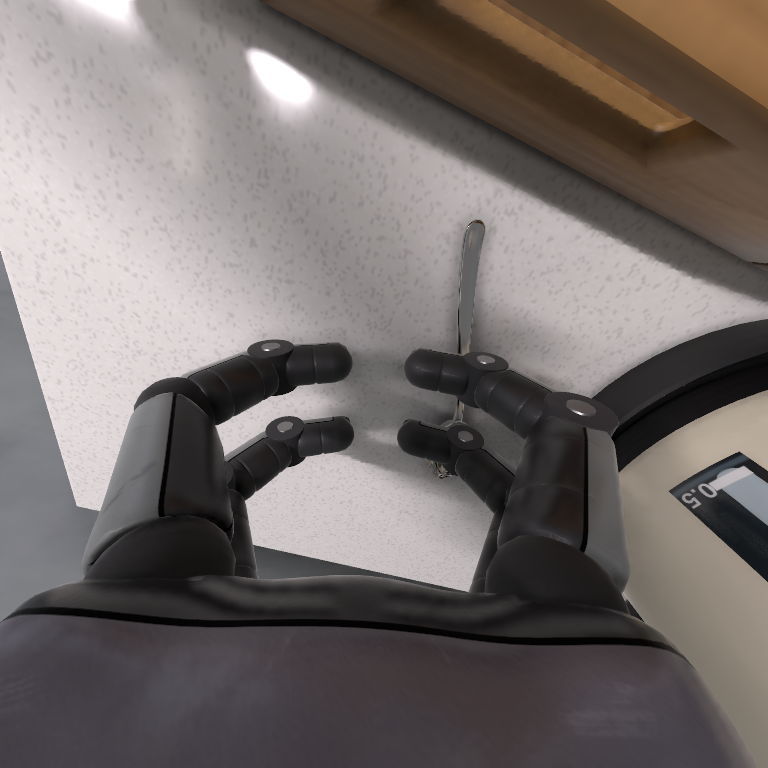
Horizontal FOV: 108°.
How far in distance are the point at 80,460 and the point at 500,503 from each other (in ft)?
0.860

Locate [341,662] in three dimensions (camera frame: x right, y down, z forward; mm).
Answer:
(-4, 25, 25)

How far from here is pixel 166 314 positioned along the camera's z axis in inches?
5.29

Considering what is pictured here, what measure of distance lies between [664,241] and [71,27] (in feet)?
0.734

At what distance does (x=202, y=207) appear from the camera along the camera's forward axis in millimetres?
112

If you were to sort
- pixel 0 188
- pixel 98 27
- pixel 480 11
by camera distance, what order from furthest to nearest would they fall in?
pixel 0 188
pixel 98 27
pixel 480 11

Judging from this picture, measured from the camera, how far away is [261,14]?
0.086 metres

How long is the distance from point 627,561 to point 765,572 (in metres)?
0.102

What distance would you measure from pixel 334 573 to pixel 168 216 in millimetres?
296

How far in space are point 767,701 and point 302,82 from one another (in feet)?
0.812

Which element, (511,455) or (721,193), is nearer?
(721,193)

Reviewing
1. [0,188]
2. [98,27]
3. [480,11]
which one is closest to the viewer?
[480,11]

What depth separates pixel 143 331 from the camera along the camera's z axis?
0.456ft

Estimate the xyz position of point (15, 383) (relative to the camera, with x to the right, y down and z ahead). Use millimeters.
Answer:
(-408, -1, 306)

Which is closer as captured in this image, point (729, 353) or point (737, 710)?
point (737, 710)

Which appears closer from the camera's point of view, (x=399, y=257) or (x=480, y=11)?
(x=480, y=11)

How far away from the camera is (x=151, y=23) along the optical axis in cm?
8.7

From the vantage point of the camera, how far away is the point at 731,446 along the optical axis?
10.7 cm

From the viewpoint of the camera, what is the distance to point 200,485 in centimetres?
5.0

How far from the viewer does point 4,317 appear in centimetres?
37.7

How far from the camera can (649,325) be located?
0.433 ft

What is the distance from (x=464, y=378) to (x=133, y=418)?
3.71 inches

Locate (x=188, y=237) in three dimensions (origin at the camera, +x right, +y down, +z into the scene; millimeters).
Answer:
(-83, -62, 117)
